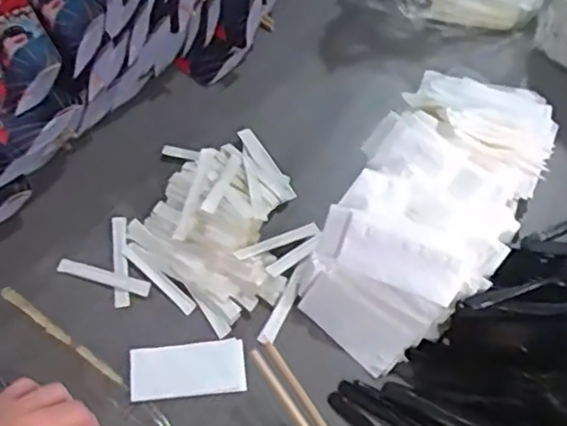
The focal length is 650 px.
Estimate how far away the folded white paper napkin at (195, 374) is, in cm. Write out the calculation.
Edges: (129, 375), (244, 363)
Actual size ~ 10.0 cm
Size in pixels = sqrt((244 - 129)**2 + (375 - 363)**2) = 116 px
Depth = focal length * actual size / size in pixels = 650 * 10.0 / 116 = 56.0 cm
